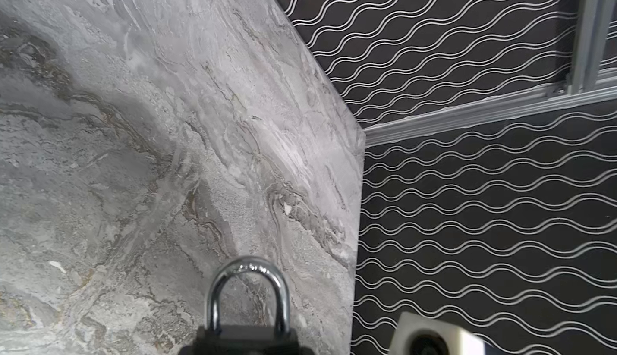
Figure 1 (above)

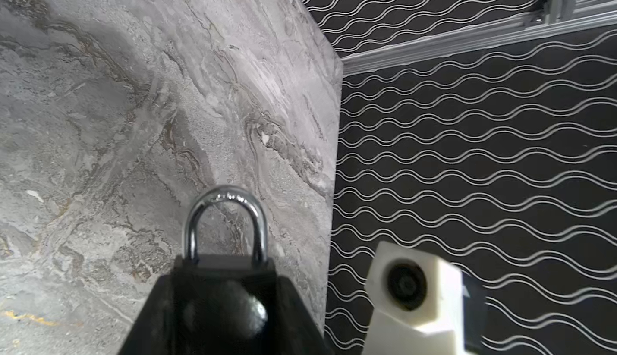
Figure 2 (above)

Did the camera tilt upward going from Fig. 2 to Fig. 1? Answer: yes
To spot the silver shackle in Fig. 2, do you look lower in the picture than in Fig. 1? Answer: no
